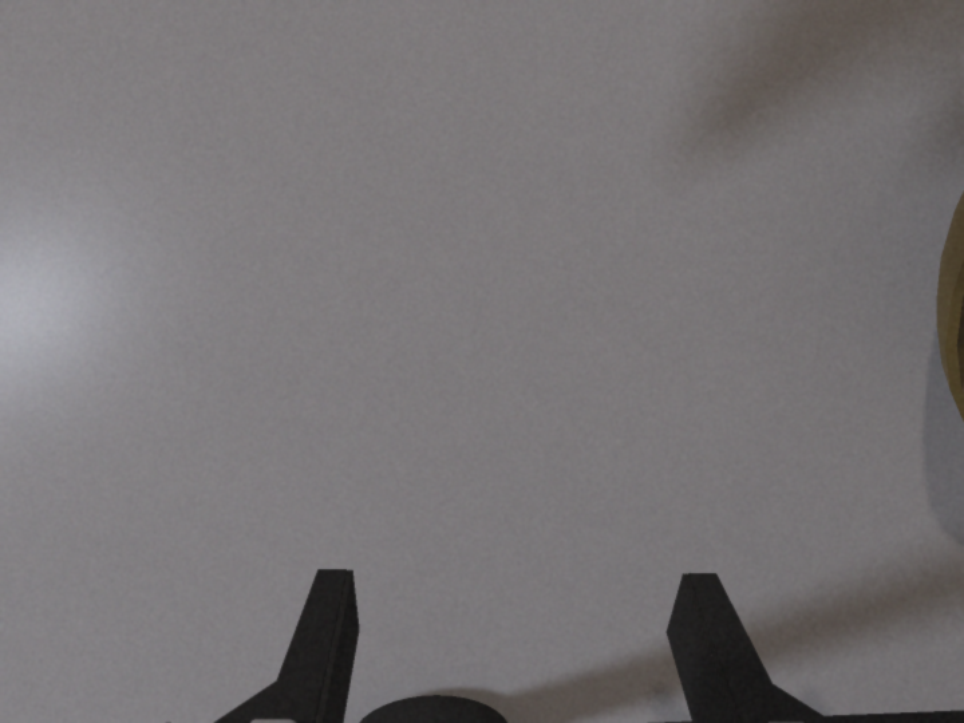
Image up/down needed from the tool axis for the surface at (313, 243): Up.
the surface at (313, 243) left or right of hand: Left.
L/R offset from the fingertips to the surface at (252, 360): Left: 3.4 inches.
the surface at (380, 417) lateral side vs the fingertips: Left.
